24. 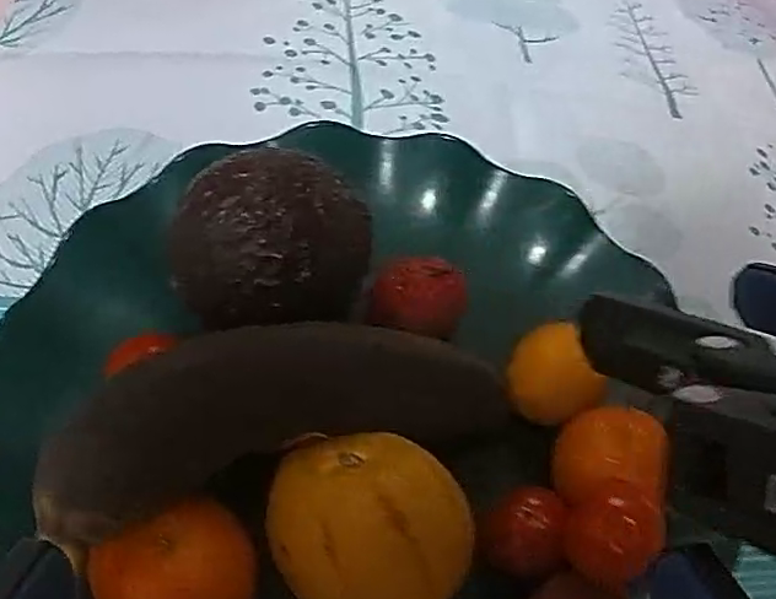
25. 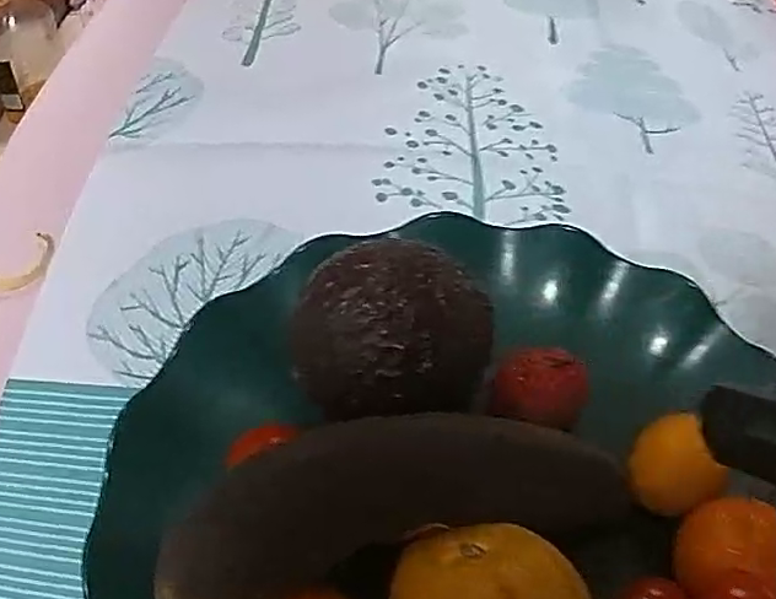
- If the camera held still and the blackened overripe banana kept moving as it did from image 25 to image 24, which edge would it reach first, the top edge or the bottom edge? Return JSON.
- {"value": "the top edge"}
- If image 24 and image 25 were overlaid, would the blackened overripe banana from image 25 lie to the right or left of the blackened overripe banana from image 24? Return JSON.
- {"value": "right"}
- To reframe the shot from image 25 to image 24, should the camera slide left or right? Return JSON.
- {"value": "right"}
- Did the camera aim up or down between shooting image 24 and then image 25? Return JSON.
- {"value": "up"}
